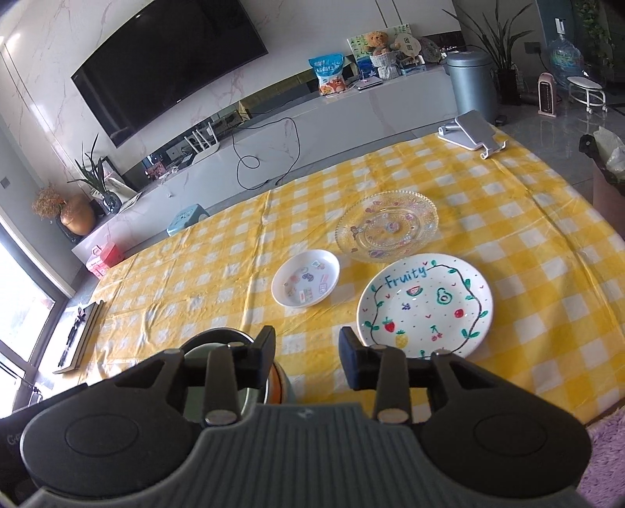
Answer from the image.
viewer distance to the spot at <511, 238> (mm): 290
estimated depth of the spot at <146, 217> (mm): 1751
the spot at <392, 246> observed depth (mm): 357
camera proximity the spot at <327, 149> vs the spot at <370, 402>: spot at <370, 402>
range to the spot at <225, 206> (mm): 1626
